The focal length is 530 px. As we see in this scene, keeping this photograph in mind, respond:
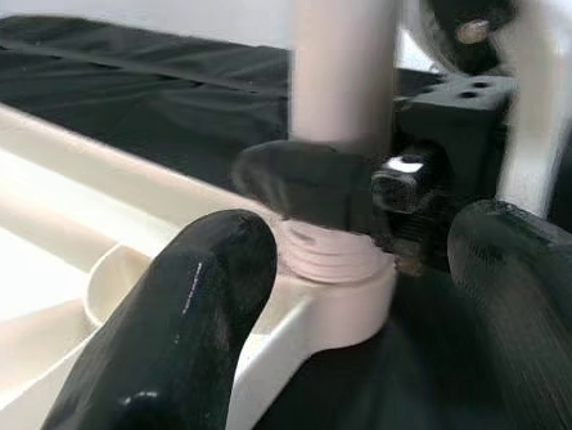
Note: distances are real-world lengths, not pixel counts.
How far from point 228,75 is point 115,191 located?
201 millimetres

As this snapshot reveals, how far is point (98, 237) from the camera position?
0.233m

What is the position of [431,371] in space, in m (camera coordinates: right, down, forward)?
(0.056, 0.060, 0.202)

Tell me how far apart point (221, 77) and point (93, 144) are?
0.618 ft

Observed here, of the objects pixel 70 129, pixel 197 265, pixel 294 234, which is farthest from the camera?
pixel 70 129

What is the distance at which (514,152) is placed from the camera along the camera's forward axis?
5.02 inches

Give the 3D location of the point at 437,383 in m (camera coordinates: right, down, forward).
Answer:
(0.058, 0.064, 0.198)

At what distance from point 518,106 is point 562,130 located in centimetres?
1.2

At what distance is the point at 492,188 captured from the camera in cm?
13.7

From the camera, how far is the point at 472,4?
11.8 centimetres

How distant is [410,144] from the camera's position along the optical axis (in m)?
0.148

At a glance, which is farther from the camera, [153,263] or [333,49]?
[333,49]

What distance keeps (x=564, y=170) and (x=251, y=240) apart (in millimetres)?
84

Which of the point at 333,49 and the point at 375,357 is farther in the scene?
the point at 375,357

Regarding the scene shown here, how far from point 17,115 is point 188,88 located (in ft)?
0.468

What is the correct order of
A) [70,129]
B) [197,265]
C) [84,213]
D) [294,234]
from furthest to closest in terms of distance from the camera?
[70,129] > [84,213] > [294,234] > [197,265]

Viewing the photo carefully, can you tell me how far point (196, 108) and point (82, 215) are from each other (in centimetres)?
14.9

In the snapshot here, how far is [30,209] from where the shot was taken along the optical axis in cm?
25.4

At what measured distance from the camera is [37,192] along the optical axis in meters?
0.265

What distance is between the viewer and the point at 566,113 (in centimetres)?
12.0

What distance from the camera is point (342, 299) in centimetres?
19.5

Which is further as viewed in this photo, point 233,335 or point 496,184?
point 496,184

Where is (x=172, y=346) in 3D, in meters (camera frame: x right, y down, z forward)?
(-0.013, 0.015, 0.061)
